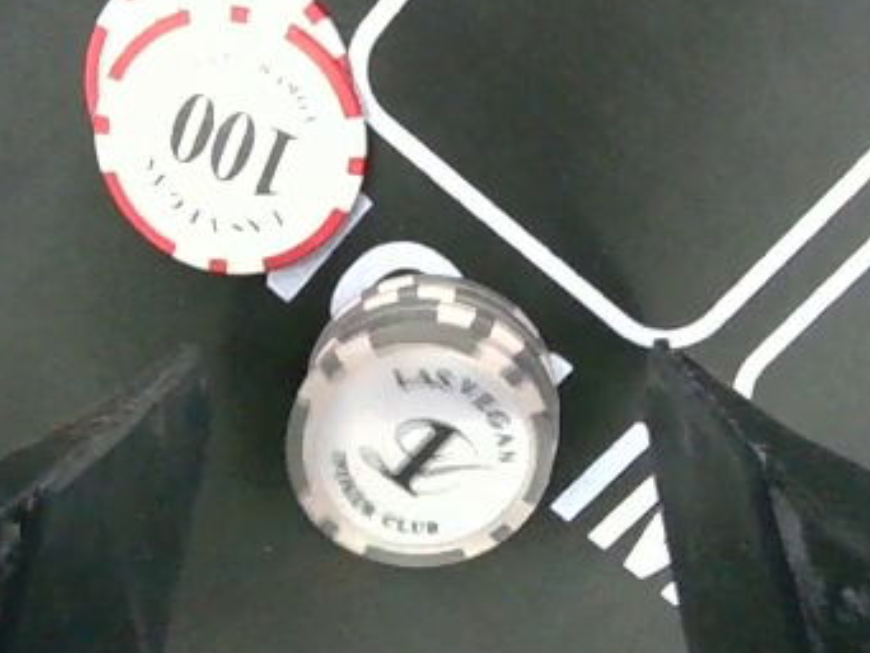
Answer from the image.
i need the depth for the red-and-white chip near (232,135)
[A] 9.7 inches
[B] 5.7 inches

[B]

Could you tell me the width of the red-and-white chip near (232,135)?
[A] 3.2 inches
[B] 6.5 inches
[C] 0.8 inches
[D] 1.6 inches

[D]

